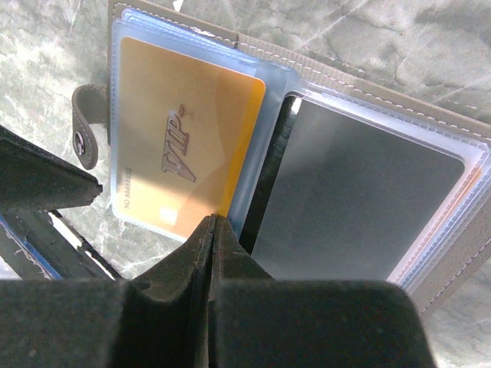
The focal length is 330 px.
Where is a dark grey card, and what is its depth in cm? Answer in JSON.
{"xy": [364, 185], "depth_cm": 10.7}
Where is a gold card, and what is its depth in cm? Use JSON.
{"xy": [189, 101], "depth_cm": 12.3}
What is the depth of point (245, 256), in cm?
9.7
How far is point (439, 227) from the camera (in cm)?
10.4
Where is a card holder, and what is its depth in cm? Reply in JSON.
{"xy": [343, 114], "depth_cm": 10.1}
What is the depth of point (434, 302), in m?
0.12
